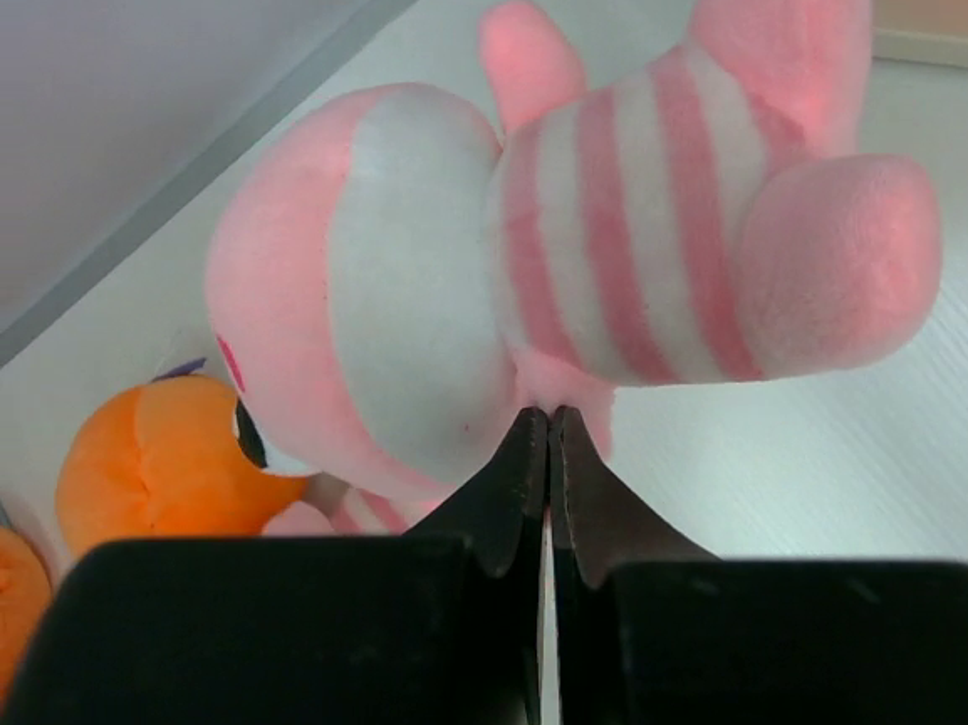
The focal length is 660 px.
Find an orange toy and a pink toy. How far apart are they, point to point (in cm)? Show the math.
Orange toy: pixel (155, 467), depth ≈ 30.7 cm
Pink toy: pixel (423, 274), depth ≈ 14.9 cm
Gap across the image ≈ 17.4 cm
Depth gap = 30.7 − 14.9 = 15.8 cm
Straight-line distance = √(gap across the image² + depth gap²) = √(17.4² + 15.8²) = 23.5 cm
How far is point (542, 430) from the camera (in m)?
0.129
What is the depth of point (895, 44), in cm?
32.1
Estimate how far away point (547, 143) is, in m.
0.151
